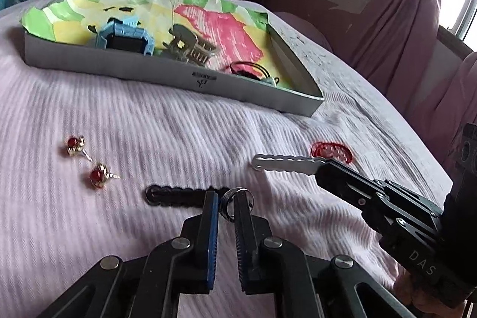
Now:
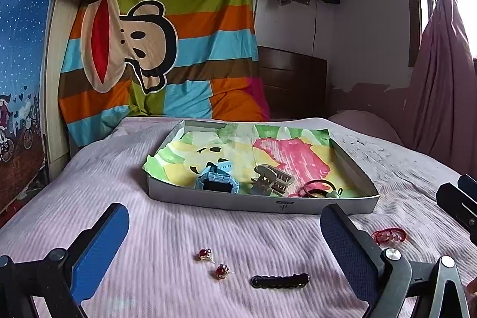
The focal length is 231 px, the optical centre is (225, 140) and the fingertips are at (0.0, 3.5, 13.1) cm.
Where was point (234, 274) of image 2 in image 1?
[120, 180]
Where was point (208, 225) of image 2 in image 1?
[91, 98]
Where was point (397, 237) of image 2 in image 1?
[343, 156]
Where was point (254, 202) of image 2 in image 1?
[162, 70]
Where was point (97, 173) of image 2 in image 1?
out of view
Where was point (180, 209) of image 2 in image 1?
[59, 76]
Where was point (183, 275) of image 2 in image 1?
[40, 183]
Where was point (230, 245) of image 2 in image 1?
[117, 129]
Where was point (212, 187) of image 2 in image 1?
[117, 43]
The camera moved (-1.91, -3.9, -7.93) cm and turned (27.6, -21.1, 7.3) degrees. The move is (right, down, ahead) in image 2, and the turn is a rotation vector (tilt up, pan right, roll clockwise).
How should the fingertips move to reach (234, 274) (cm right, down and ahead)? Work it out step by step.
Same point in image 1: (120, 180)
Lens distortion: too large to triangulate
Estimated depth ≈ 19.0 cm
Right of the camera ≈ 0.9 cm
Down from the camera ≈ 12.6 cm
Offset = (right, down, depth) - fingertips = (0.9, 12.6, 19.0) - (0.0, 3.5, 13.1) = (0.9, 9.1, 5.9) cm
Is that point where the fingertips would close? no
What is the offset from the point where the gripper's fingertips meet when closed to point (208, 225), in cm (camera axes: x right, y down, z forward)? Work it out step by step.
Same point in image 1: (91, 98)
Lens distortion: too large to triangulate
Estimated depth ≈ 25.1 cm
Right of the camera ≈ -1.8 cm
Down from the camera ≈ 9.7 cm
Offset = (right, down, depth) - fingertips = (-1.8, 9.7, 25.1) - (0.0, 3.5, 13.1) = (-1.8, 6.2, 12.0) cm
Is that point where the fingertips would close? no
